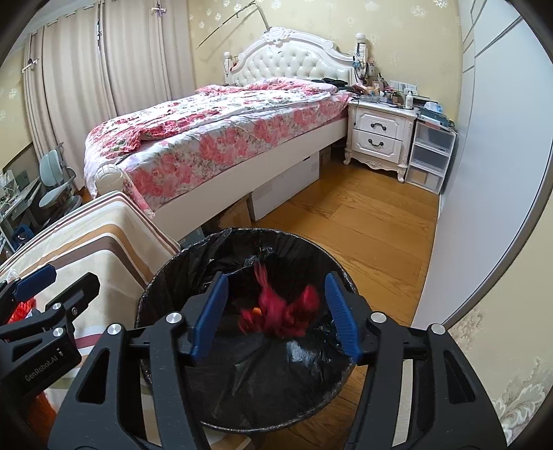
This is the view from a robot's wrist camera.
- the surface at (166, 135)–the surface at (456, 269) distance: 102 cm
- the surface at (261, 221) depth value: 121 cm
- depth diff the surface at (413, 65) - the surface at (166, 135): 52 cm
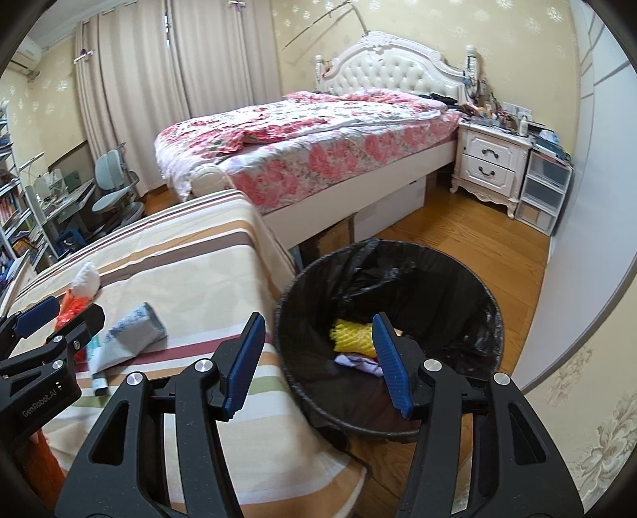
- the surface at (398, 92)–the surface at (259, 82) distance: 195 cm
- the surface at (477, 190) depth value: 143 cm
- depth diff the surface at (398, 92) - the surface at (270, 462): 137 cm
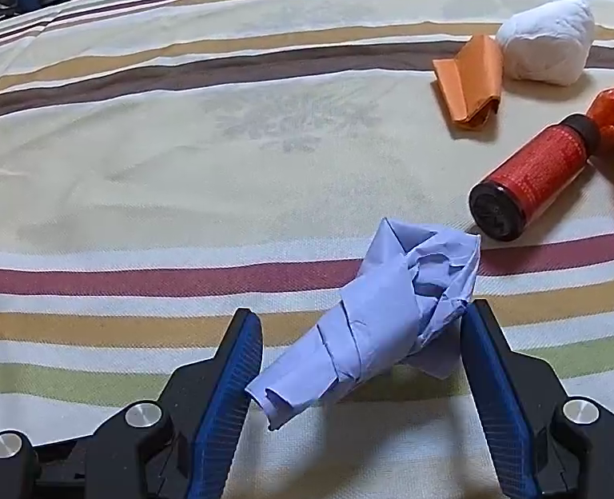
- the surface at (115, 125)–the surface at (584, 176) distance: 23 cm
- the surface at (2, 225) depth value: 20 cm
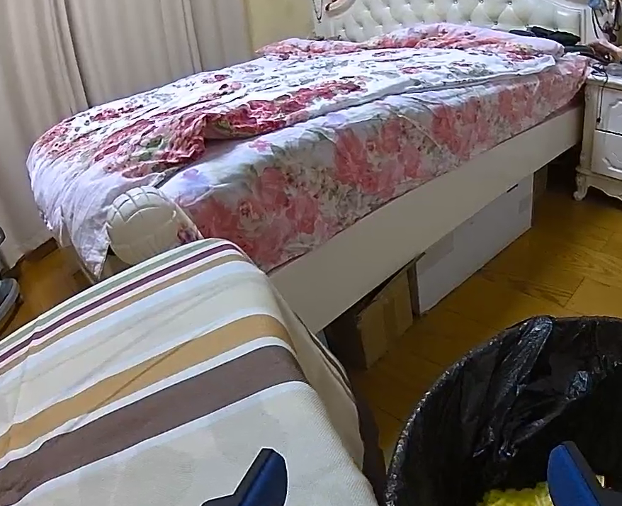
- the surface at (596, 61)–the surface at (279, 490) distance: 192 cm
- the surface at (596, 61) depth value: 138 cm
